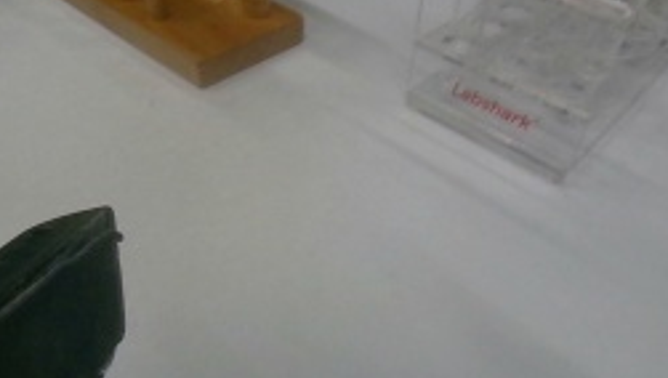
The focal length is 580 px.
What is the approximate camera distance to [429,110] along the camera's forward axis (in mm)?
260

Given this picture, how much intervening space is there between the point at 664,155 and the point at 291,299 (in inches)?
7.03

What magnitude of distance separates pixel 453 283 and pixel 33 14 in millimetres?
266

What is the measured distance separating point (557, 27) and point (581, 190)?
0.07 meters

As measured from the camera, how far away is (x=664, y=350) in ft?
0.58

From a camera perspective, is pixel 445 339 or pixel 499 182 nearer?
pixel 445 339

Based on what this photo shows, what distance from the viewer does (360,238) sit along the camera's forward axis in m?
0.20

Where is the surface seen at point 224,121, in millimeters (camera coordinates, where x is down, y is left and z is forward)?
(-29, 47, 251)

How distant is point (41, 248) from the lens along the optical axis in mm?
72

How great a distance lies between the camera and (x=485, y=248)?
20.4 cm

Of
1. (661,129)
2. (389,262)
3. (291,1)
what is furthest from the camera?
(291,1)

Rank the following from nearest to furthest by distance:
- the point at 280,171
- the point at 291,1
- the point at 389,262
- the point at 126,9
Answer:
the point at 389,262, the point at 280,171, the point at 126,9, the point at 291,1

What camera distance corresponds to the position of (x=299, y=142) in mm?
244

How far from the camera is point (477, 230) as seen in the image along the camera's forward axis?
8.32 inches

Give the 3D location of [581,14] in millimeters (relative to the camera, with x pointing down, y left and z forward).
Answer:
(-59, -84, 194)

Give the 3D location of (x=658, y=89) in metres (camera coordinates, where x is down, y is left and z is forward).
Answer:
(-0.051, -0.165, 0.291)

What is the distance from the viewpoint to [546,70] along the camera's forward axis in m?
0.21

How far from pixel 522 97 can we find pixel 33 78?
217 millimetres

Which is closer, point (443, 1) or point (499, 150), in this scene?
point (499, 150)

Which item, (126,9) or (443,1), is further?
(443,1)

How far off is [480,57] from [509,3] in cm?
2.5

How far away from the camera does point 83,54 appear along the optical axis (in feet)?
0.94

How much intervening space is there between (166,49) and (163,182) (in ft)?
0.27
